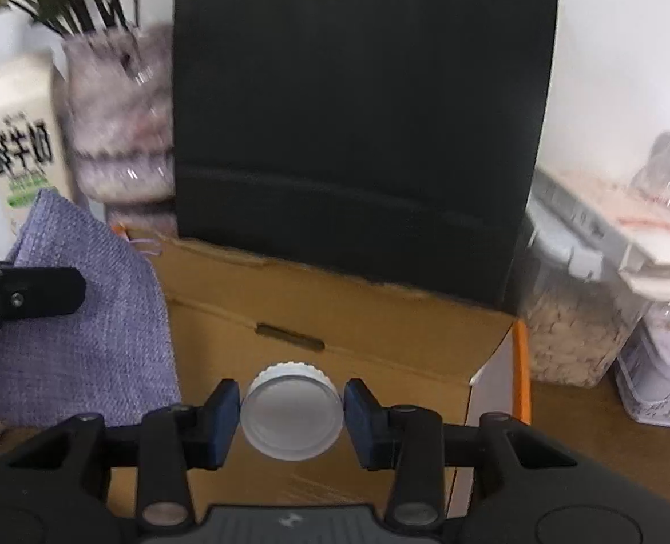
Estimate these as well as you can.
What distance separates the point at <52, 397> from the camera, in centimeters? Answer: 13.6 cm
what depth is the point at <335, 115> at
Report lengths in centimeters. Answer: 25.7 cm
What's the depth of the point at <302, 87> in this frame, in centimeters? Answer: 25.4 cm
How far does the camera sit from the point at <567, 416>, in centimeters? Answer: 27.9 cm
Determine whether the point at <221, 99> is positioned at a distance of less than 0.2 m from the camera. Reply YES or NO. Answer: NO
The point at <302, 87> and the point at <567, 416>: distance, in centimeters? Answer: 30.4 cm
